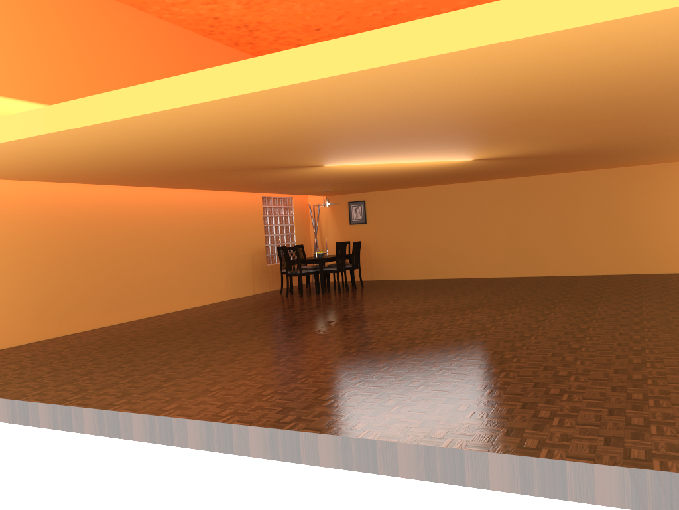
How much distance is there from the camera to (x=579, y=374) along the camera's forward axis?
3.68 meters

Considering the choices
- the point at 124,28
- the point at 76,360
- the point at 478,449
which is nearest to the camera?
the point at 478,449

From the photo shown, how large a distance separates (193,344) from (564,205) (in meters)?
6.85

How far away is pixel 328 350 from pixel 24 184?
4001mm

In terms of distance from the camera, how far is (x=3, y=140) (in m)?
3.85

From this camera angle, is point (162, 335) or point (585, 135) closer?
point (585, 135)

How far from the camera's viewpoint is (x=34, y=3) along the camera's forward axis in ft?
21.8

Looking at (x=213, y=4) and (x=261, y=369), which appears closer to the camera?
(x=261, y=369)

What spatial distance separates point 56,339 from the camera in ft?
21.6

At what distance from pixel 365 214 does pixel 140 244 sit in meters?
4.79

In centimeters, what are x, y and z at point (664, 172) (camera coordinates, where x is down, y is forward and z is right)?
(-127, 913, 504)

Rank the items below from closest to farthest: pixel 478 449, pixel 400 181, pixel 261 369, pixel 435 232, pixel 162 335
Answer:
pixel 478 449, pixel 261 369, pixel 162 335, pixel 400 181, pixel 435 232

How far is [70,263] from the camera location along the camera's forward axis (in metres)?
6.91

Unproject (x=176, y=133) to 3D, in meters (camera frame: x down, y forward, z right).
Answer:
(-0.81, 3.92, -1.09)

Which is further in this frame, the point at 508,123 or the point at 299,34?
the point at 299,34

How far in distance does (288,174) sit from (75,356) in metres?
3.14

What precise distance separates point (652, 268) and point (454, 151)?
5217 mm

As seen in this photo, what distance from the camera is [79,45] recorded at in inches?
281

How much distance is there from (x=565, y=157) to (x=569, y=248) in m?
2.97

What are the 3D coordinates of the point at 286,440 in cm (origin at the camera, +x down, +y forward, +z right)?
(95, 300, -27)

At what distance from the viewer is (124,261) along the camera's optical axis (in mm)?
7648

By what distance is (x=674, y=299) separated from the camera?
6.46 meters

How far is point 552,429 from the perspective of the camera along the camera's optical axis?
276cm
